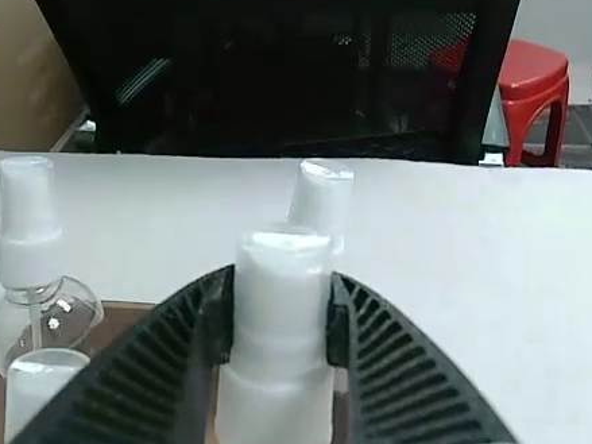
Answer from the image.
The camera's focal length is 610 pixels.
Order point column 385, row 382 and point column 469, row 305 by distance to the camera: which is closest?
point column 385, row 382

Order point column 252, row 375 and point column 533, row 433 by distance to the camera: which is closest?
point column 252, row 375

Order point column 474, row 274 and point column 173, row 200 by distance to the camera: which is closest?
point column 474, row 274

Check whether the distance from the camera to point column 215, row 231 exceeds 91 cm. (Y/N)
N

